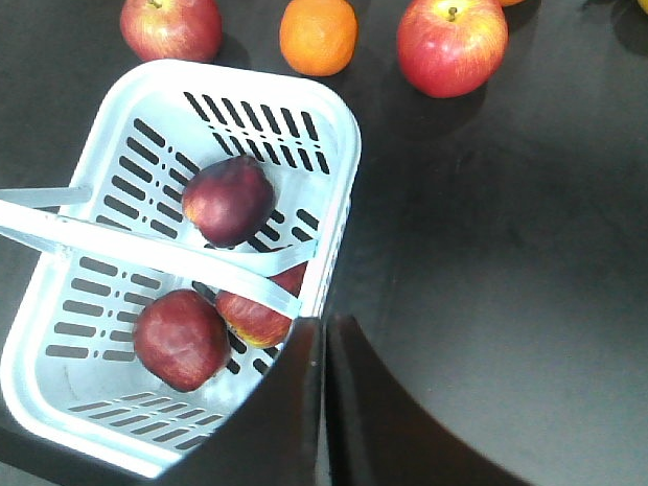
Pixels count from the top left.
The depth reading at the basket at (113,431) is 35.3 cm.
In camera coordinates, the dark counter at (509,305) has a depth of 44.9 cm.
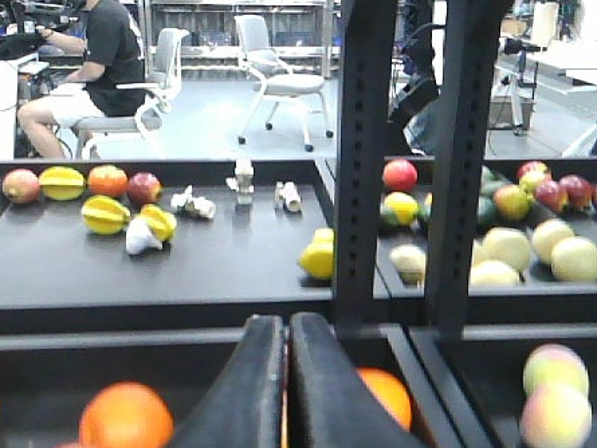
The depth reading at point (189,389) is 88.5 cm.
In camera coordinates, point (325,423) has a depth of 8.3 cm.
